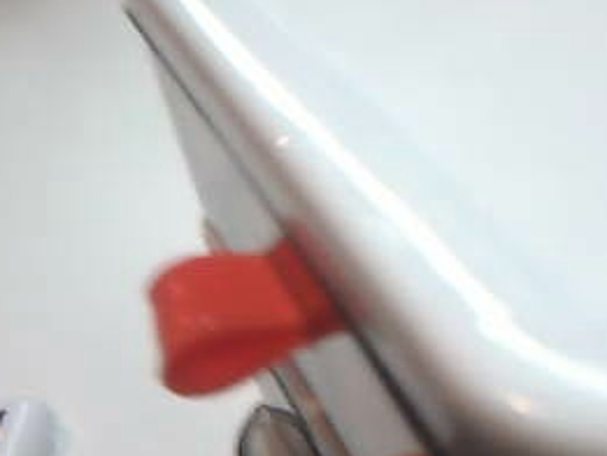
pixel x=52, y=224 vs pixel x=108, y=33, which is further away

That's pixel x=108, y=33.

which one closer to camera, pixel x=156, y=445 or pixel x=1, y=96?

I'd say pixel x=156, y=445.

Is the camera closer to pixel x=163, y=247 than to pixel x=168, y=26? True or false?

false

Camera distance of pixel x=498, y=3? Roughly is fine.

Around 117 mm.

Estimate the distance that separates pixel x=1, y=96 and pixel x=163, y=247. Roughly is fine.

231 mm

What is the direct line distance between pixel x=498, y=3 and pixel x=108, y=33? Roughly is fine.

My estimate is 655 mm.

